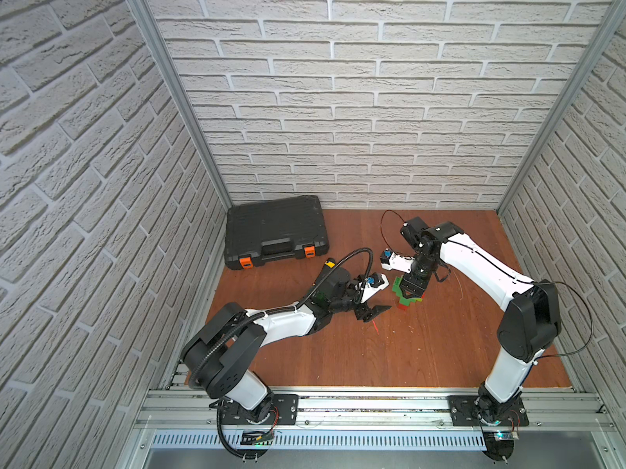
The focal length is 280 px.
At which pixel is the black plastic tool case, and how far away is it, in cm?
(260, 233), 104.6 cm
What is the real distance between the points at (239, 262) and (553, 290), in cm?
89.4
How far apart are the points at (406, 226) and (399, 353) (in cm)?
39.7
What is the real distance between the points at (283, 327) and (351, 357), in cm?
37.2
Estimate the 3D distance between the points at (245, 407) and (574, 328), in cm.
94.3
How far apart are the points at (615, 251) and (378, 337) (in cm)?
66.9
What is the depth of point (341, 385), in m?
0.800
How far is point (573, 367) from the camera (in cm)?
87.1
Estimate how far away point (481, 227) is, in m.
1.191
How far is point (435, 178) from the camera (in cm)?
116.3
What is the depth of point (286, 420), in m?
0.739
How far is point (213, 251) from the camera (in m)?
1.138
